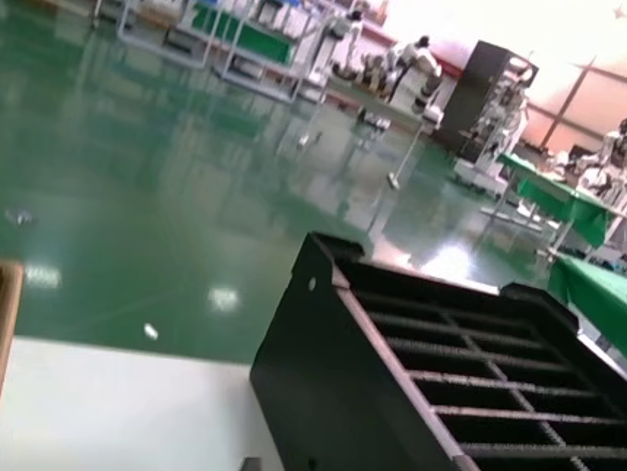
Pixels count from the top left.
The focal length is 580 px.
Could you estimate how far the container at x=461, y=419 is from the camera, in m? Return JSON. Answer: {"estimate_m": 0.395}
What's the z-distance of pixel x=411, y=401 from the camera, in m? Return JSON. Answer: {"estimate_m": 0.346}
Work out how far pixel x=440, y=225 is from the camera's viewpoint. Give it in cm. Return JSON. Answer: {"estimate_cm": 463.7}
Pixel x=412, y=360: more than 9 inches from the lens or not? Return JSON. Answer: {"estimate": true}
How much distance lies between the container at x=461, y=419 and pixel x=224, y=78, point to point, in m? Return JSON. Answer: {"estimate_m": 6.342}
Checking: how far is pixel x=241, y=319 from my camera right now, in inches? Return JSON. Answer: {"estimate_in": 86.5}
